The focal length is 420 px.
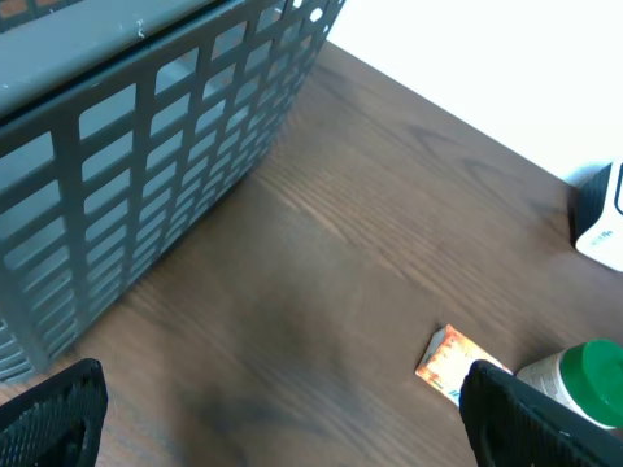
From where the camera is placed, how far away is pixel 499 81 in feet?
1.969

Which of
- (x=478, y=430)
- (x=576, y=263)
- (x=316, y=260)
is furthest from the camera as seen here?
(x=576, y=263)

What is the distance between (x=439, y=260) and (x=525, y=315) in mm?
109

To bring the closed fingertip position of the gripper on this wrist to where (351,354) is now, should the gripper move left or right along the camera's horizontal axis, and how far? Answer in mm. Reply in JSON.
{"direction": "right", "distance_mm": 42}

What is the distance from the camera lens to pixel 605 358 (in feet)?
1.182

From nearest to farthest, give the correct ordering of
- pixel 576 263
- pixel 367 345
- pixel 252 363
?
pixel 252 363 < pixel 367 345 < pixel 576 263

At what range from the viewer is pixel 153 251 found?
0.960ft

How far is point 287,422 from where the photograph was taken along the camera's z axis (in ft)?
1.070

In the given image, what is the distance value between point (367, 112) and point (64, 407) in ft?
1.859

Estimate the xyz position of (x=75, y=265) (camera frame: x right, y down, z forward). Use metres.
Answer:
(-0.112, 0.015, 0.193)

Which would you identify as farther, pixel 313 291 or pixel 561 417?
pixel 313 291

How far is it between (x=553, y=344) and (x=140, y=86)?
0.481 metres

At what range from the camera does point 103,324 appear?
31.8cm

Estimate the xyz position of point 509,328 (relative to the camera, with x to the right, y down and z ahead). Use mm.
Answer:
(206, 100, 455)

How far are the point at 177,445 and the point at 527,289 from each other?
0.407 m

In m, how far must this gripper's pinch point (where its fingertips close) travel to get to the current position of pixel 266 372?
0.261

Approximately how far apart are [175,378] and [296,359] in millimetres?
100

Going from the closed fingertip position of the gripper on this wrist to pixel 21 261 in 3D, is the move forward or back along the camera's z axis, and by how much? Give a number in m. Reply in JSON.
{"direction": "forward", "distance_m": 0.055}

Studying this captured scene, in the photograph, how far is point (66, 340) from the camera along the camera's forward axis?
269mm

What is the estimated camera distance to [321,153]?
512 millimetres

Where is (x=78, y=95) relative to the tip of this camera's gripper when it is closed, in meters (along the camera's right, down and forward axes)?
(-0.050, -0.068, 0.005)

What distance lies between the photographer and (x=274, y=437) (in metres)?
0.316

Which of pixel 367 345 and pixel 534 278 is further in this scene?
pixel 534 278

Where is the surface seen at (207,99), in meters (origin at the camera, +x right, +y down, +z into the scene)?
(-0.050, -0.064, 0.199)

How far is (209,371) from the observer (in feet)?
1.073

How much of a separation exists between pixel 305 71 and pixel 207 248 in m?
0.178

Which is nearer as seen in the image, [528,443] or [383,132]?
[528,443]
